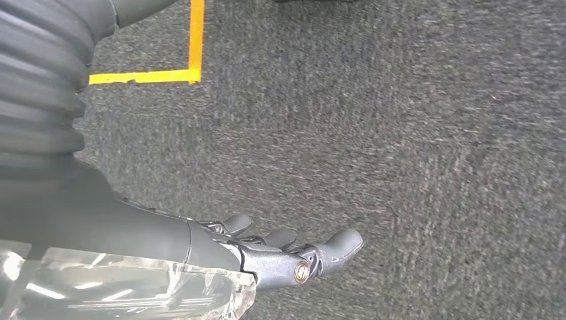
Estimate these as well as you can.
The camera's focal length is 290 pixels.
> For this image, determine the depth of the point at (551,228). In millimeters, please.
About 306 millimeters.
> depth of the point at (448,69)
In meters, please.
About 0.334 meters.
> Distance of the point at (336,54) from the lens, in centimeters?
About 38.3 centimeters.
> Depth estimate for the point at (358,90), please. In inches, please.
About 14.8 inches.
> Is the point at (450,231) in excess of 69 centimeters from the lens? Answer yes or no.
No.
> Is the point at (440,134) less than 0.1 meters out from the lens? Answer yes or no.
No.
